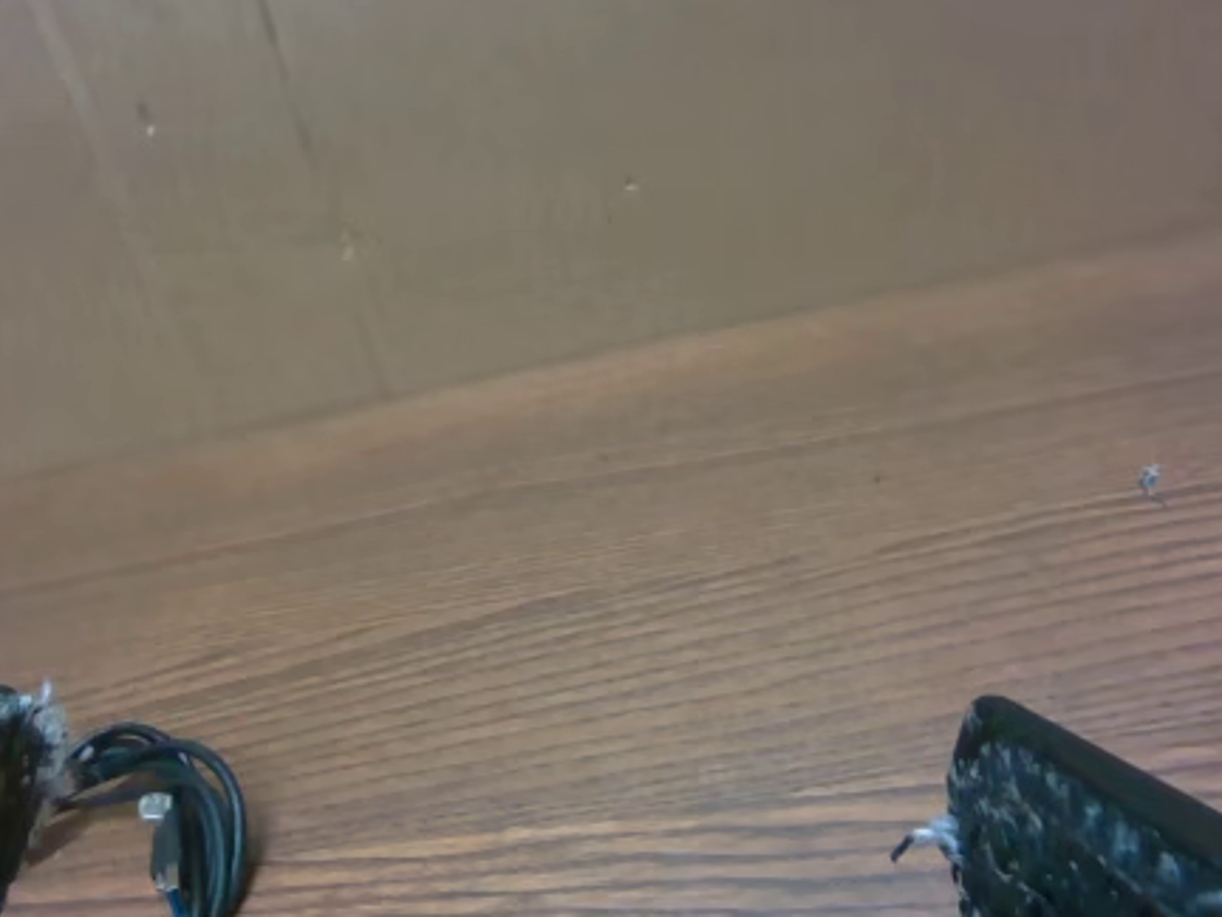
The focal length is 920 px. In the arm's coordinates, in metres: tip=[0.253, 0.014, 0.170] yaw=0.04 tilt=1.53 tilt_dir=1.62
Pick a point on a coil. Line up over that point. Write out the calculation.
Coil: at (168, 810)
Spot straight below the gripper: below the image
Error right in the image ≈ -0.181 m
Error up in the image ≈ 0.168 m
Image right, in the arm's axes = (cos(yaw), sin(yaw)) = (cos(0.04), sin(0.04)) = (0.999, 0.040)
Image up, in the arm's axes = (-sin(yaw), cos(yaw)) = (-0.040, 0.999)
Move = error right × image right + error up × image up = -0.181 × (0.999, 0.040) + 0.168 × (-0.040, 0.999) = (-0.188, 0.161) m
New position = tip + move = (0.253, 0.014) + (-0.188, 0.161) = (0.065, 0.175) m
Length of the move = √((-0.188)² + 0.161²) = 0.248 m
Lined up before the move (within 0.02 m)? 0.248 ≥ 0.02, so no
